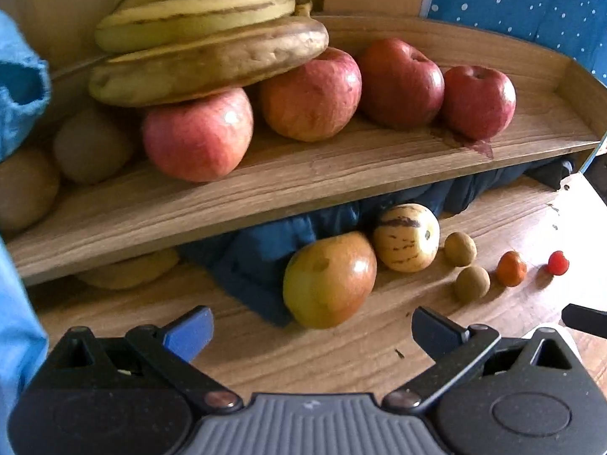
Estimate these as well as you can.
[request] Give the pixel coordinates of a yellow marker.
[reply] not in this picture
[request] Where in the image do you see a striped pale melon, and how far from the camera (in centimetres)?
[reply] [406, 237], 19.4 cm
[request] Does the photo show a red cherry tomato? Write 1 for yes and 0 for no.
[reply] 1
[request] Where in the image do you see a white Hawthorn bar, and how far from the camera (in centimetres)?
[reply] not in the image
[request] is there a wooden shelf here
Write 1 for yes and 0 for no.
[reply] 1
